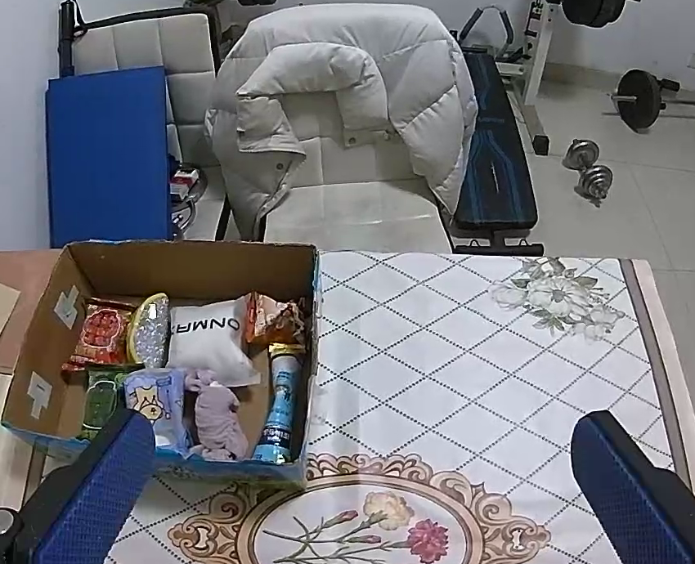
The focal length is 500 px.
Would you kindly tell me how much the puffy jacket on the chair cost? I'm sorry, but I can't tell the jacket's price from the photo.
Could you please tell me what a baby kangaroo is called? A joey.
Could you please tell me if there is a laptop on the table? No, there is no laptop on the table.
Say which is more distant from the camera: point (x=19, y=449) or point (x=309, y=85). Probably point (x=309, y=85).
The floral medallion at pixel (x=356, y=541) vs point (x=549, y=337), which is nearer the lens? Should be the floral medallion at pixel (x=356, y=541).
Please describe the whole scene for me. An open cardboard box holding several colourful packets and other small items sits on a table with a patterned floral covering. Behind the table is a chair with a puffy white jacket draped over it, along with a blue panel and some exercise equipment on a tiled floor. Two dark blue gripper fingers reach in from the lower corners.
